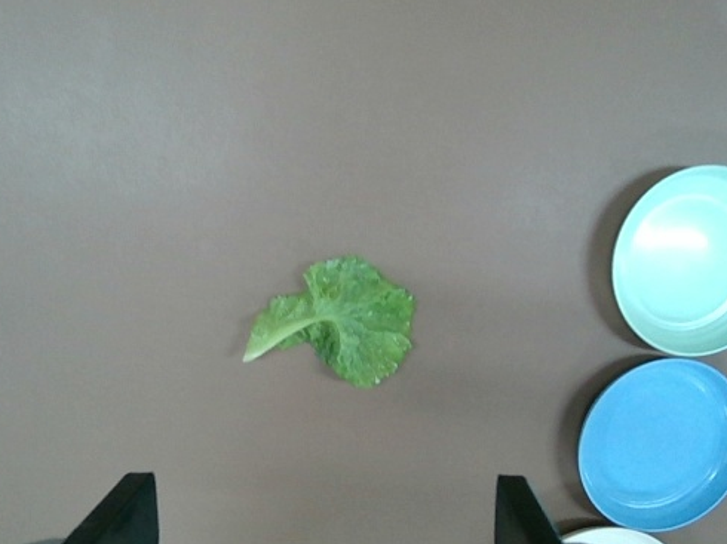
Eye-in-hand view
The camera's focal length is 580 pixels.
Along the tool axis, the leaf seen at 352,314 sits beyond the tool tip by 15.9 in.
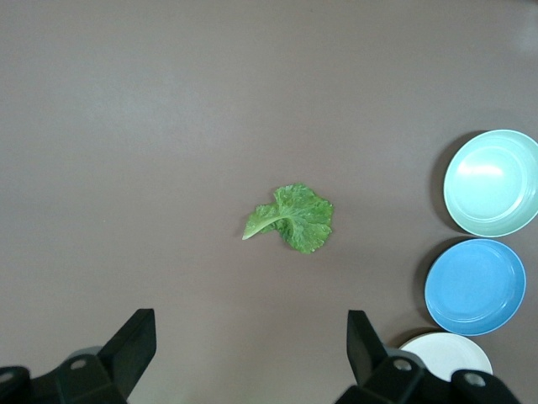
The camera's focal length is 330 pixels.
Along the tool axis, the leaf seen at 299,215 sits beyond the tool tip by 17.3 in.
